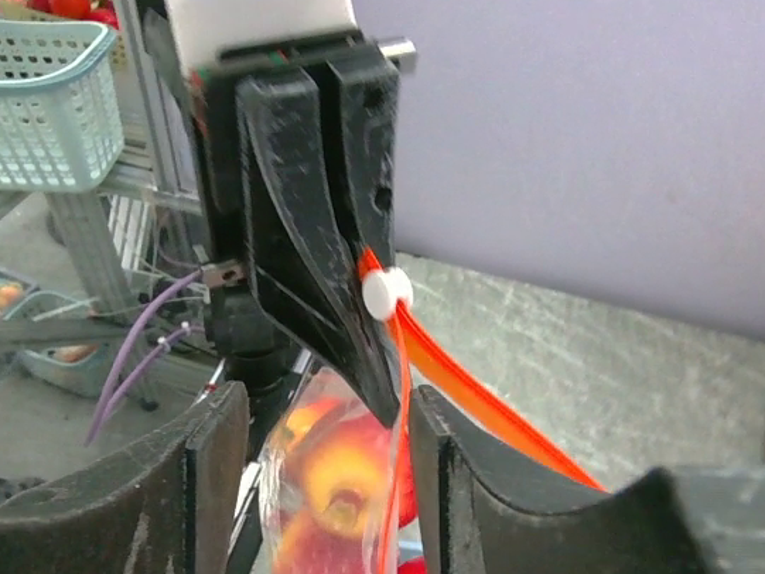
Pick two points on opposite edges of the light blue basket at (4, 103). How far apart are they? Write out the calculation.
Actual size ≈ 22.7 cm
Opposite edges: (1, 189), (8, 22)
Apparent size = sqrt((8 - 1)^2 + (189 - 22)^2) = 167 px
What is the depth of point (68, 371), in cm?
139.9
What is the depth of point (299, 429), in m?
0.309
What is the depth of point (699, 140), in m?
0.571
